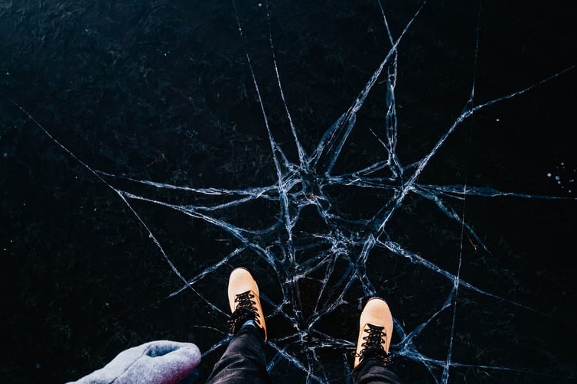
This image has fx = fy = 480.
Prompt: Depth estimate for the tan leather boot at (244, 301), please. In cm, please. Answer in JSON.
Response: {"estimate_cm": 141.7}

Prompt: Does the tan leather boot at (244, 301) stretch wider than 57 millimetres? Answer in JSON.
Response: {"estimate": true}

